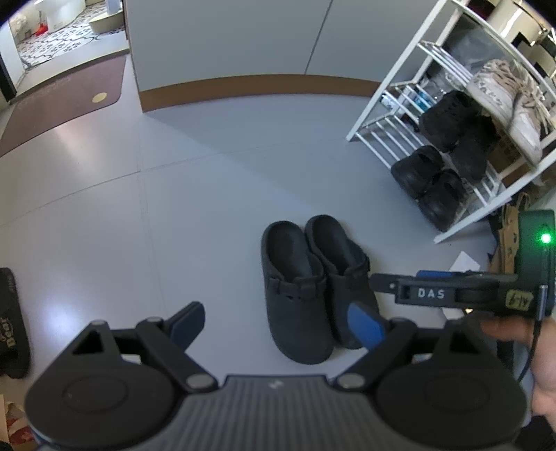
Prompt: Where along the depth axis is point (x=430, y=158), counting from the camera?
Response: Around 59.4 cm.

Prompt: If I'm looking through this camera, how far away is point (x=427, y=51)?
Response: Point (x=427, y=51) sits about 38.5 cm away.

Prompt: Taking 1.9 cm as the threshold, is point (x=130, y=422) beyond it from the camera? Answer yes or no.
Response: yes

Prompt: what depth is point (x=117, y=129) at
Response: The camera is 57.8 cm from point (x=117, y=129).

